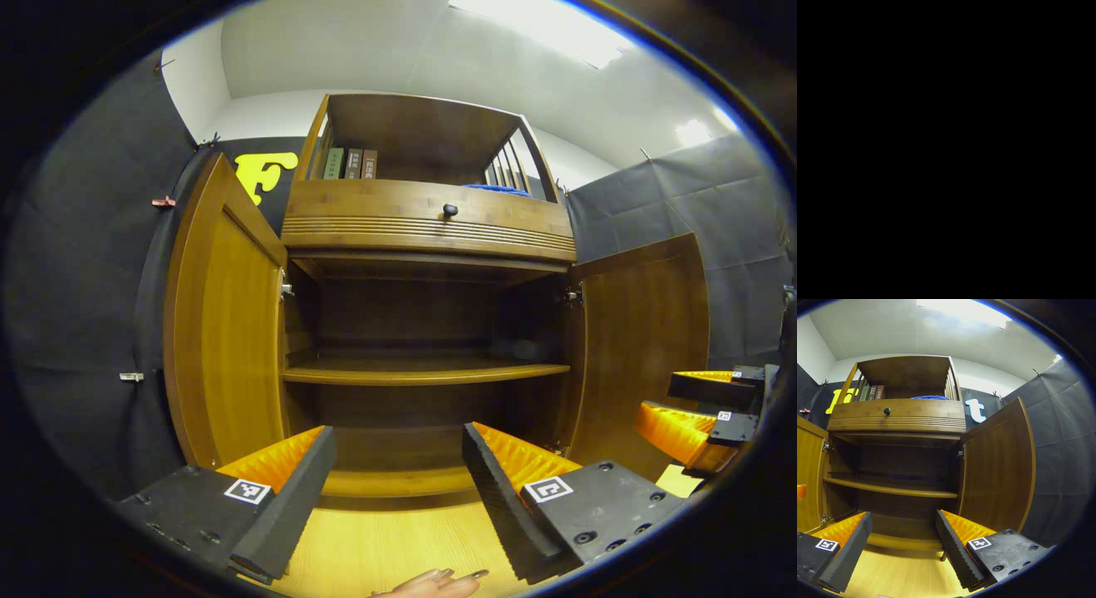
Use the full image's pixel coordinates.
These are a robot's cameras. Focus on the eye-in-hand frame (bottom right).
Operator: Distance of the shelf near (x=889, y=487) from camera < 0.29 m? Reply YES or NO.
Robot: NO
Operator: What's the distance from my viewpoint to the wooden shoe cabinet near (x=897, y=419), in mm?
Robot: about 428 mm
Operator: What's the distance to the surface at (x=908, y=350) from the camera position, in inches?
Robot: about 59.6 in
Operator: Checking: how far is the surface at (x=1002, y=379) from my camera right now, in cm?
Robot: about 174.6 cm
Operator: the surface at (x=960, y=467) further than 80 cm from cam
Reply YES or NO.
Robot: NO
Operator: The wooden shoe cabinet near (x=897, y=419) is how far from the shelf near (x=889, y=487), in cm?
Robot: about 28.6 cm
